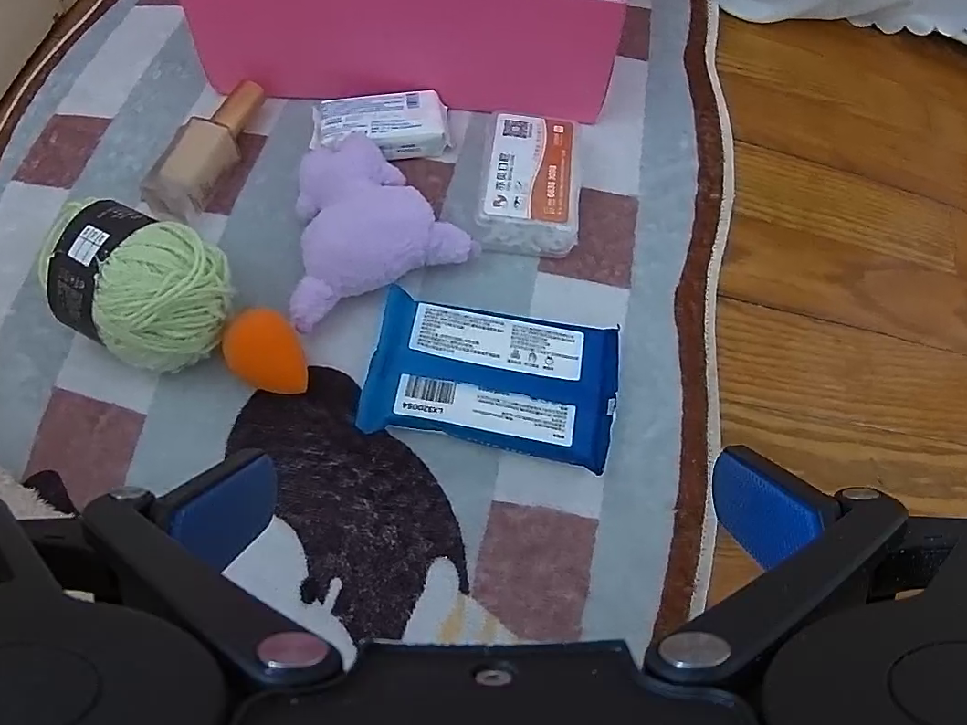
Pick the item nearer the photo's right edge: the blue wipes pack or the orange sponge? Answer in JSON. Answer: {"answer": "the blue wipes pack"}
Measuring horizontal pixel position from the image's left edge, is the blue wipes pack nearer to that edge than the green yarn ball? Answer in JSON. Answer: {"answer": "no"}
If the photo were mistakenly rotated 180 degrees and then flipped left-to-right, which side of centre would the foundation bottle at pixel [204, 155] be on, left or right? Answer in JSON. Answer: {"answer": "left"}
Which side of the foundation bottle at pixel [204, 155], right or left as the camera sees it, would you poke so that it slides closer to the purple plush toy? Answer in JSON. Answer: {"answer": "left"}
Reading the photo row by row from the top, which of the white packet at pixel [382, 120] or the blue wipes pack would you reach first? Answer in JSON. Answer: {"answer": "the white packet"}
Which side should I shove the orange sponge from, right or left, so it slides out of the frame across the more distant side edge? Answer in JSON. Answer: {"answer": "left"}
